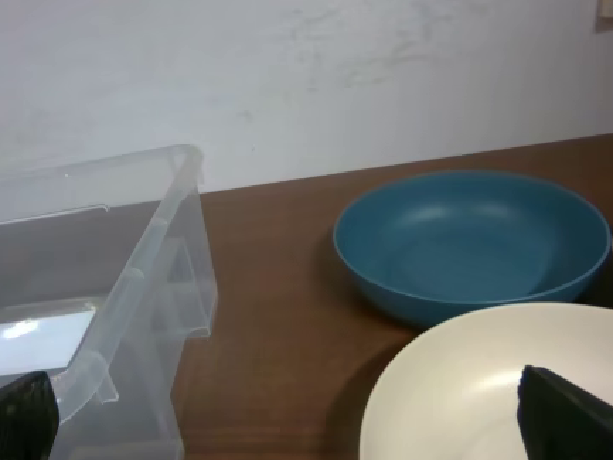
Compared with the spot at [476, 351], is the spot at [54, 135] closer to the camera? Return a boolean.
=> false
How much farther away does the spot at [496, 13] sit than the spot at [477, 440] (mm)? Tell me briefly.
=> Something like 278 millimeters.
Which is farther out, the spot at [354, 372] or the spot at [259, 241]? Tell me briefly.
=> The spot at [259, 241], by depth.
How far away from the viewer does the spot at [524, 121] sit (mm)? Tell me briefly.
=> It's roughly 602 millimeters from the lens.
Could you tell me how far apart the spot at [524, 121] and the spot at [496, 13] really are (mm)? Tell me briefly.
=> Somewhere around 140 millimeters.
Checking: how far is the spot at [259, 241] from the spot at [54, 135] (mm)? Tell me briefly.
=> 337 millimeters or so.
